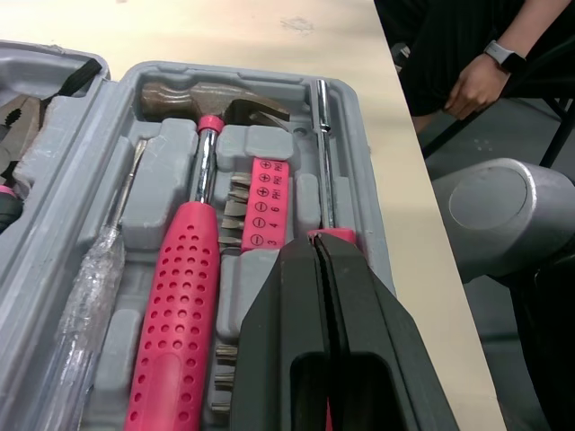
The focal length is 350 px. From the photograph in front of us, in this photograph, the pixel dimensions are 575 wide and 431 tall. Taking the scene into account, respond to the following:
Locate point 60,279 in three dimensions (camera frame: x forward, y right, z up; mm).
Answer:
(112, -72, -20)

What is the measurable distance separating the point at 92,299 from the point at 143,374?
30mm

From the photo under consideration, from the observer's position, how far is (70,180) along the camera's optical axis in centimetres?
13.3

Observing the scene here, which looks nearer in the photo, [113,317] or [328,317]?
[328,317]

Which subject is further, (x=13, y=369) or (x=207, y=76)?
(x=207, y=76)

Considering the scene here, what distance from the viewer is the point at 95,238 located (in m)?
0.12

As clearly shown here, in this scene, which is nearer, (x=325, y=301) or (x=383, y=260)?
(x=325, y=301)

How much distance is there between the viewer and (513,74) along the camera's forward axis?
751 millimetres

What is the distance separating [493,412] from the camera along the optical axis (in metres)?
0.11

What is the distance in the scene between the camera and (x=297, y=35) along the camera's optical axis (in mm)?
241

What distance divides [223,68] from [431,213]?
125 mm

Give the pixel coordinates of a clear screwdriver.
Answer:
(91, 287)

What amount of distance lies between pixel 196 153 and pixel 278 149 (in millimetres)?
35

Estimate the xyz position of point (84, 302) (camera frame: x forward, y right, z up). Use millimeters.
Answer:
(109, -63, -27)

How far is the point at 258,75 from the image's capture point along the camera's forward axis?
0.18 metres

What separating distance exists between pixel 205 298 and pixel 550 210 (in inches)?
9.89

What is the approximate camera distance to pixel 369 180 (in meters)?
0.15

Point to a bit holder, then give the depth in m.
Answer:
(265, 202), 0.135 m

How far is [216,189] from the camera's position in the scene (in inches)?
5.69
